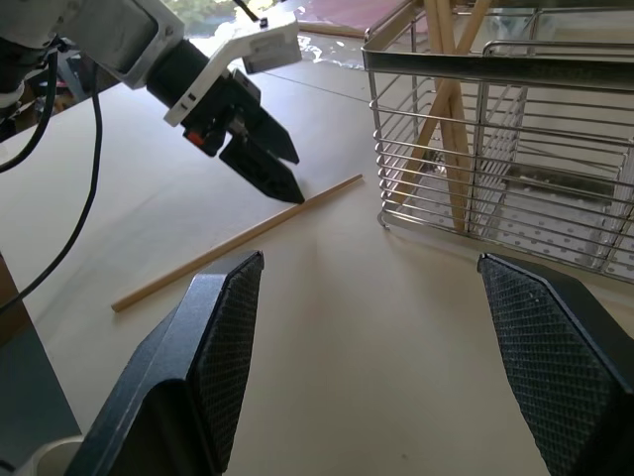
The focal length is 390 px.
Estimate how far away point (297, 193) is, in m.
0.34
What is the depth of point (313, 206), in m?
0.35
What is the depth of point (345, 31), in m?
0.63
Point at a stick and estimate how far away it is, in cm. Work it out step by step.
Location: (223, 248)
Edges: (112, 309), (360, 174)
Size in the image = sqrt((360 - 112)**2 + (309 - 174)**2) = 282 px
True size ~ 24.0 cm
Distance from the camera = focal length * true size / size in the image = 390 * 24.0 / 282 = 33.2 cm
